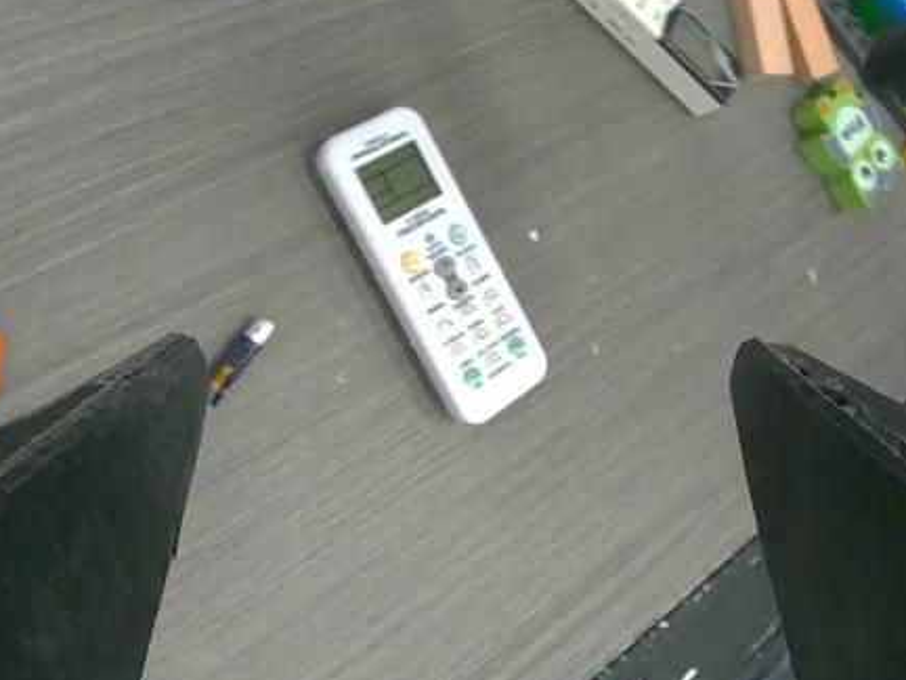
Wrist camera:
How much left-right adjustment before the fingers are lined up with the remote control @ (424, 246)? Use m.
0.028 m to the left, roughly.
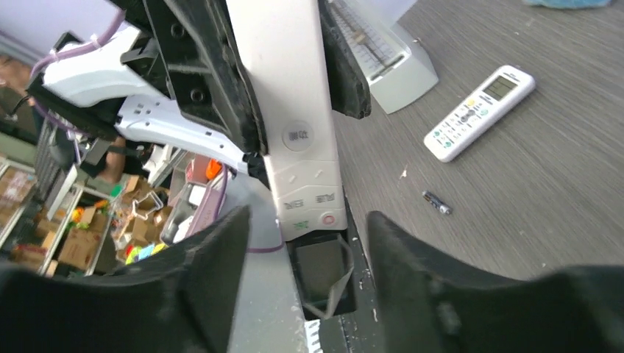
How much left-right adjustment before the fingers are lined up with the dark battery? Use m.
0.146 m to the right, roughly.
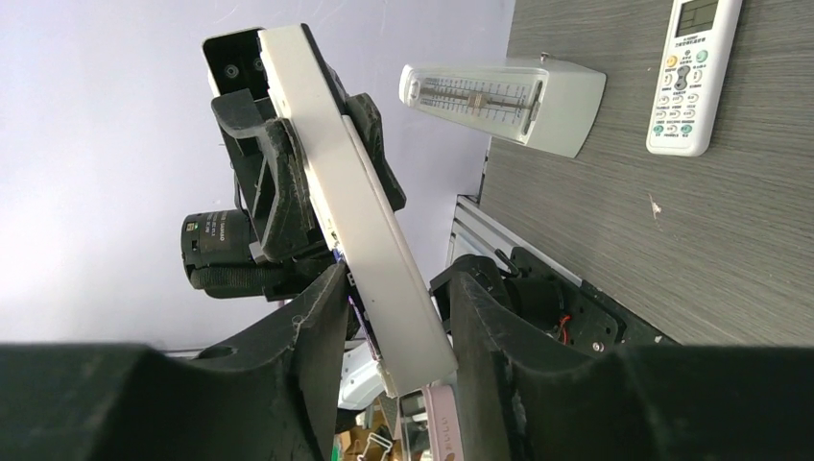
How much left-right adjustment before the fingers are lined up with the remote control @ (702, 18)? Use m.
0.221 m to the right, roughly.
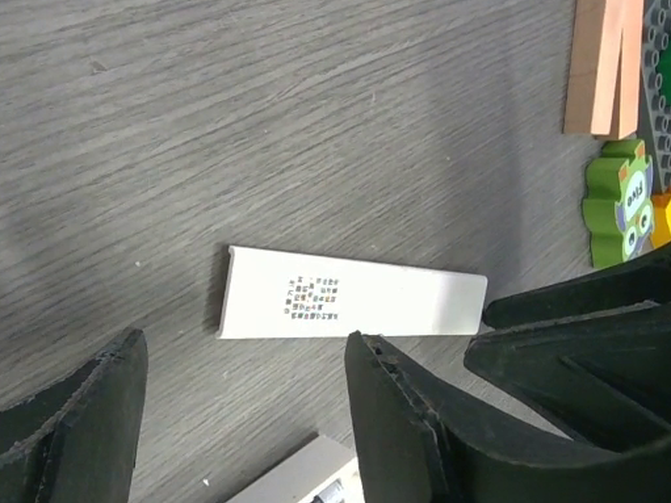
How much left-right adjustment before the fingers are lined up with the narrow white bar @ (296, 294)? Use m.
0.013 m to the right, roughly.
